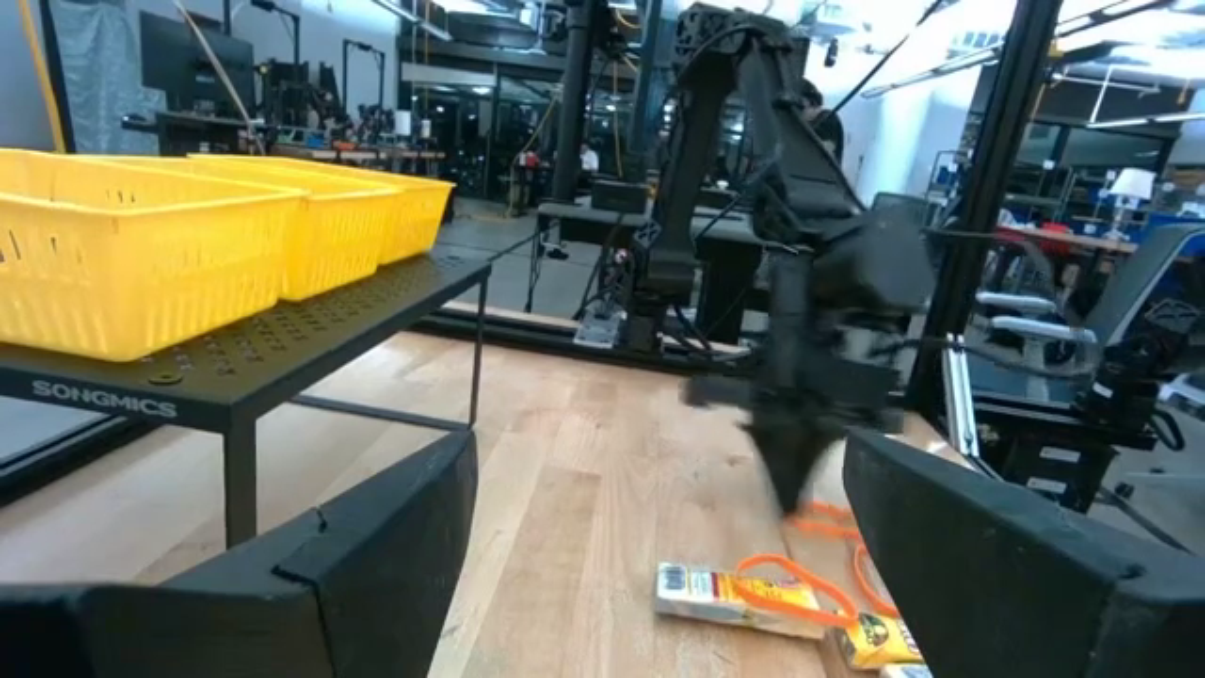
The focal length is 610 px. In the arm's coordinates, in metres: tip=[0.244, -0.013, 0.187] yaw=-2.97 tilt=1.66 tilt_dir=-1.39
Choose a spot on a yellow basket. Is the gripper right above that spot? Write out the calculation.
Yellow basket: pixel (140, 247)
Spot straight below the gripper: below the image
Offset right in the image ≈ -0.166 m
Offset up in the image ≈ 0.100 m
Image right, in the arm's axes = (cos(yaw), sin(yaw)) = (cos(-2.97), sin(-2.97)) = (-0.985, -0.171)
Image up, in the arm's axes = (-sin(yaw), cos(yaw)) = (0.171, -0.985)
Move = offset right × image right + offset up × image up = -0.166 × (-0.985, -0.171) + 0.100 × (0.171, -0.985) = (0.181, -0.070) m
Target = tip + move = (0.244, -0.013) + (0.181, -0.070) = (0.425, -0.083) m
Distance to move = √(0.181² + (-0.070)²) = 0.194 m
Lined up (within 0.02 m)? 0.194 ≥ 0.02, so no
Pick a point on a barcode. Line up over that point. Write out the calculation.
Barcode: pixel (674, 573)
Spot straight below the gripper: below the image
Offset right in the image ≈ 0.054 m
Offset up in the image ≈ 0.215 m
Image right, in the arm's axes = (cos(yaw), sin(yaw)) = (cos(-2.97), sin(-2.97)) = (-0.985, -0.171)
Image up, in the arm's axes = (-sin(yaw), cos(yaw)) = (0.171, -0.985)
Move = offset right × image right + offset up × image up = 0.054 × (-0.985, -0.171) + 0.215 × (0.171, -0.985) = (-0.016, -0.221) m
Target = tip + move = (0.244, -0.013) + (-0.016, -0.221) = (0.228, -0.234) m
Distance to move = √((-0.016)² + (-0.221)²) = 0.222 m
Lined up already (within 0.02 m)? 0.222 ≥ 0.02, so no
